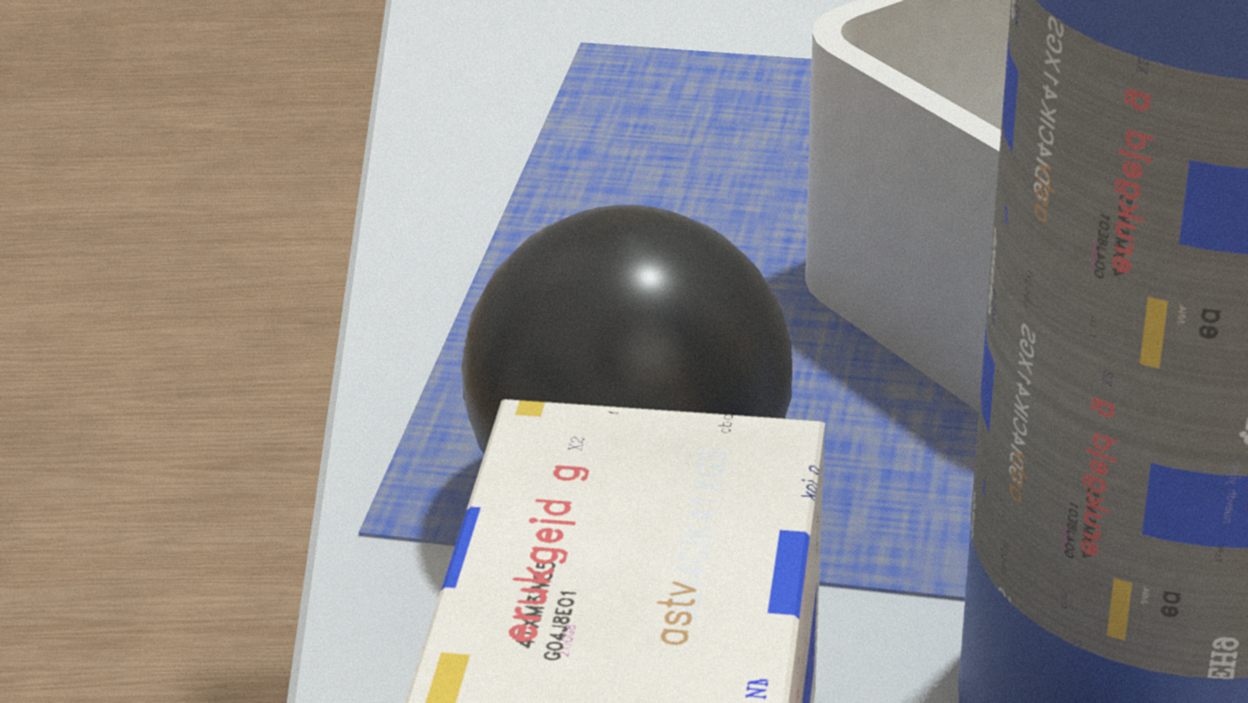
<question>How long would a straight line from the spot at pixel <846, 471> to the ball seen at <628, 322> be?
(1) 81 mm
(2) 41 mm
(3) 159 mm</question>
<answer>1</answer>
<question>Give the depth of the ball seen at <628, 322> relative to the camera.
(1) 462 mm
(2) 113 mm
(3) 56 mm
(4) 229 mm</question>
<answer>1</answer>
<question>Between the spot at pixel <1069, 406> and the spot at pixel <837, 200>, which is nearer the lens?
(1) the spot at pixel <1069, 406>
(2) the spot at pixel <837, 200></question>
<answer>1</answer>
<question>The spot at pixel <724, 683> and the spot at pixel <833, 4>: which is further from the camera?
(1) the spot at pixel <724, 683>
(2) the spot at pixel <833, 4></question>
<answer>2</answer>
<question>Any idea how far the spot at pixel <837, 200> is from the spot at pixel <833, 4>?
(1) 345 mm
(2) 167 mm</question>
<answer>2</answer>
<question>Judging from the image, how far is the spot at pixel <1014, 188> from the spot at pixel <724, 683>?
(1) 26 mm
(2) 49 mm
(3) 90 mm
(4) 14 mm</question>
<answer>3</answer>
